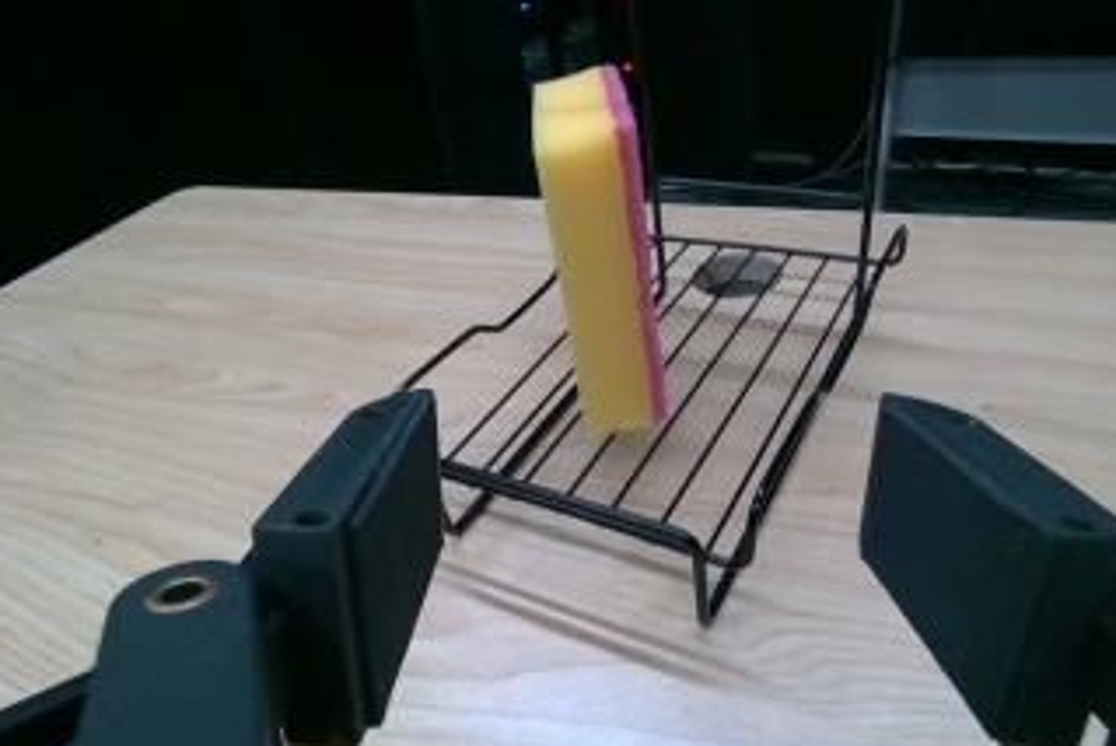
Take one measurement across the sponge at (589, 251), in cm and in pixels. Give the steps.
Physical size ≈ 2.8 cm
Opposite edges: (557, 256), (648, 244)
Apparent size = √((648 − 557)² + (256 − 244)²) = 92 px
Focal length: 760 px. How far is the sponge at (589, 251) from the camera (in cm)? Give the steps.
Distance = focal length × physical size / apparent size = 760 × 2.8 / 92 = 23.1 cm
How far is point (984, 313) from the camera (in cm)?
36.3
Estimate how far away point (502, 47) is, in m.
1.255
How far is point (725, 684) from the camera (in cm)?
23.5
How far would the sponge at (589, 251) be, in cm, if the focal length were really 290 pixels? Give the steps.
Distance = focal length × physical size / apparent size = 290 × 2.8 / 92 = 8.8 cm
